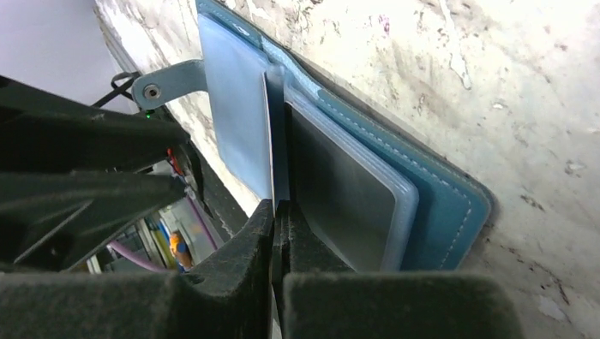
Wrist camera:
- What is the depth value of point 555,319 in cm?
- It's roughly 8.5 cm from the lens.
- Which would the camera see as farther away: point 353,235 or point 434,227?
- It's point 353,235.
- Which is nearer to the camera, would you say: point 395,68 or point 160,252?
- Point 395,68 is closer to the camera.
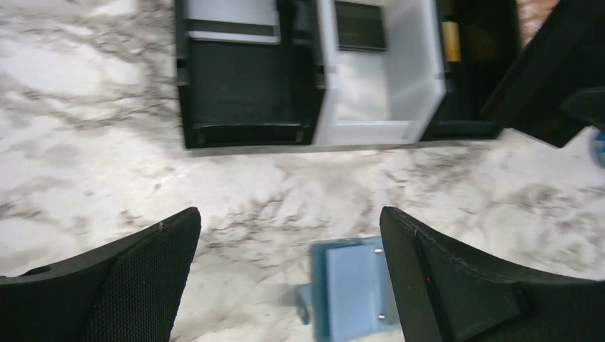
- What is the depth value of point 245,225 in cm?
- It's roughly 30.8 cm from the lens.
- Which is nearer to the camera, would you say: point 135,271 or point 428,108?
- Point 135,271 is closer to the camera.
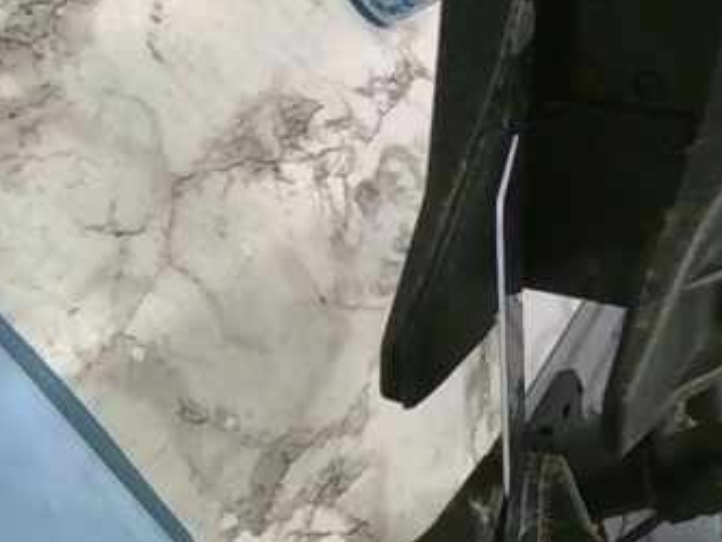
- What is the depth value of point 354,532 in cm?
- It's roughly 40.2 cm from the lens.
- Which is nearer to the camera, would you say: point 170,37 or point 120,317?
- Point 120,317 is closer to the camera.
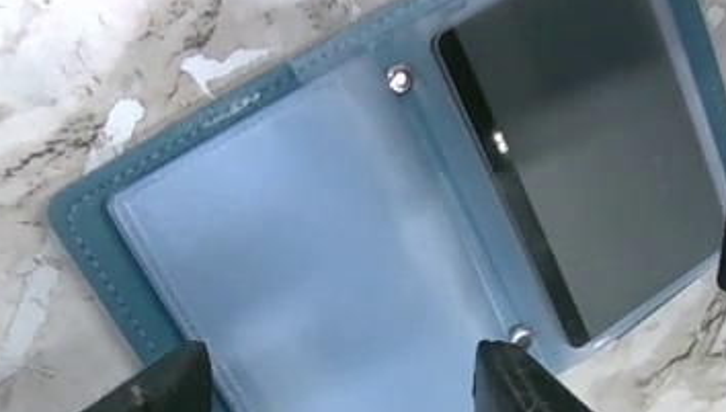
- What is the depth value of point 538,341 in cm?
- It's roughly 21.7 cm from the lens.
